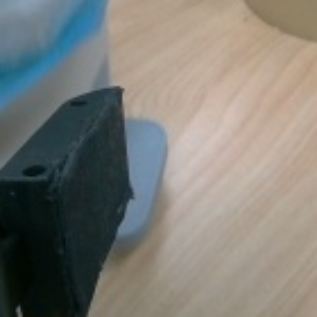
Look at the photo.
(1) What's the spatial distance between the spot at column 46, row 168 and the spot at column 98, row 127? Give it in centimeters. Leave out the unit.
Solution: 1.8
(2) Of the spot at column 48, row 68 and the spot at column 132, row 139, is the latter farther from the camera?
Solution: Yes
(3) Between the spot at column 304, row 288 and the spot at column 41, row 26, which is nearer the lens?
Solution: spot at column 41, row 26
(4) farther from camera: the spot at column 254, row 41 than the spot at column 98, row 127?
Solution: Yes
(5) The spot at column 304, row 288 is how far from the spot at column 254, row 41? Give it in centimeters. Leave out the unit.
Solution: 18.8
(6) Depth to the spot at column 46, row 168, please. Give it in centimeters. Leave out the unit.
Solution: 8.2
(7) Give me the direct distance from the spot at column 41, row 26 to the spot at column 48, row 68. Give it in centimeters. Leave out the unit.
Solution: 1.6
